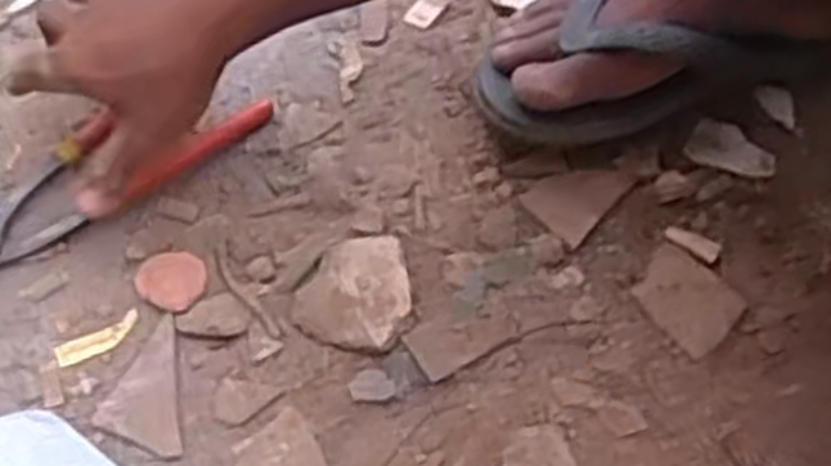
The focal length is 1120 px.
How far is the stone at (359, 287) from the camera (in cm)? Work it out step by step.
Edge pixels: (291, 300), (413, 300)
Real size ≈ 7.1 cm
Size in pixels = 413 − 291 = 122 px
Depth = focal length × real size / size in pixels = 1120 × 7.1 / 122 = 65.2 cm
